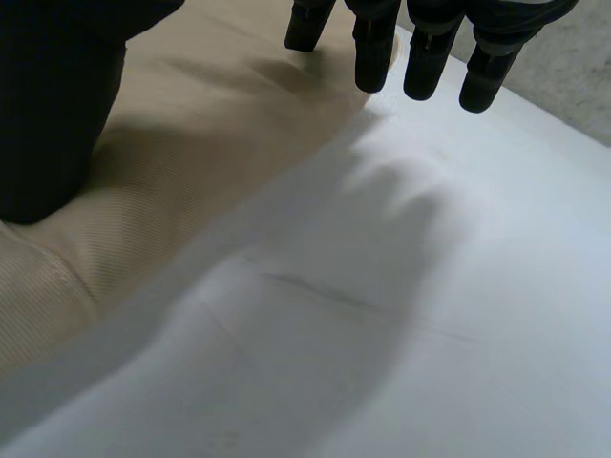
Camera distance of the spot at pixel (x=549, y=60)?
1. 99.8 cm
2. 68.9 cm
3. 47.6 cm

3

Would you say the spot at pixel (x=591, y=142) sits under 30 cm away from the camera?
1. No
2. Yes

1

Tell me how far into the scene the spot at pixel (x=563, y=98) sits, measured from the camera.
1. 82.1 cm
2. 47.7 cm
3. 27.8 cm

2

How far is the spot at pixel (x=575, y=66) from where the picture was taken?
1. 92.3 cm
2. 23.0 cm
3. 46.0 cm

3

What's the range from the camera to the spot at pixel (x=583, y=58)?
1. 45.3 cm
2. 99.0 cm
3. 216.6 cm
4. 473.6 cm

1

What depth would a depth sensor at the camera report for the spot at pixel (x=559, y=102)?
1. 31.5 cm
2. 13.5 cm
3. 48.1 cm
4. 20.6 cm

3

